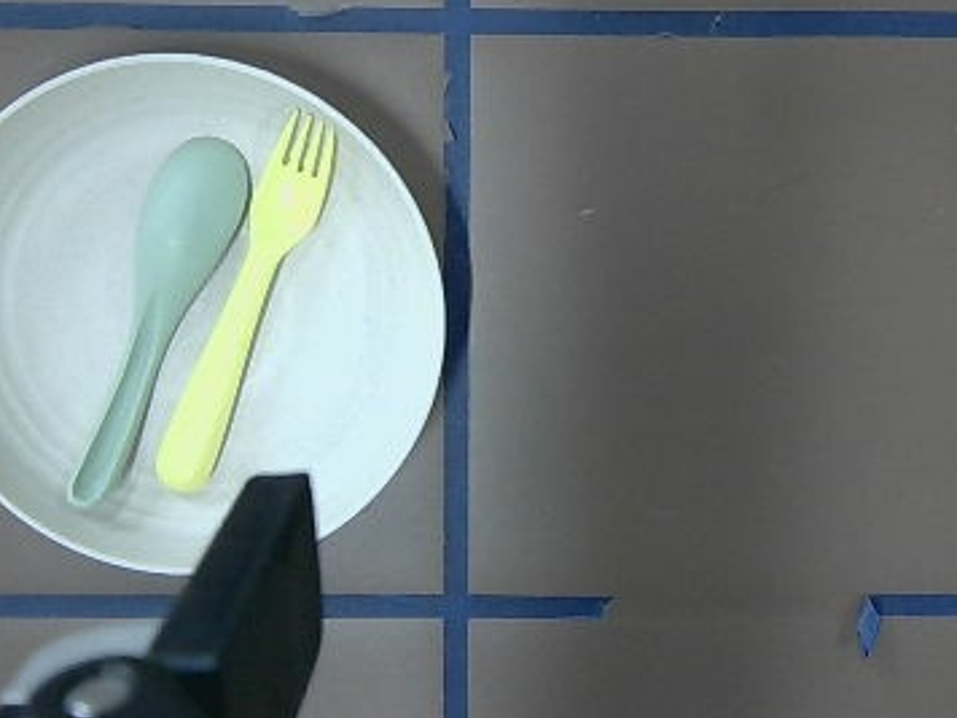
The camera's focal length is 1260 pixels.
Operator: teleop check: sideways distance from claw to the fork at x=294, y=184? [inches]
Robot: Left 5.3 in
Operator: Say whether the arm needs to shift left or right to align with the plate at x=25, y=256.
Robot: Left
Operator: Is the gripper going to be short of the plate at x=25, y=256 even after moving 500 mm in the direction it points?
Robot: No
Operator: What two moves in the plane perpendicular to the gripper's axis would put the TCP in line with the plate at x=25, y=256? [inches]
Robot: Left 9.5 in, down 2.0 in
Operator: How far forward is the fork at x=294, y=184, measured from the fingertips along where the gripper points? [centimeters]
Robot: Approx. 31.6 cm
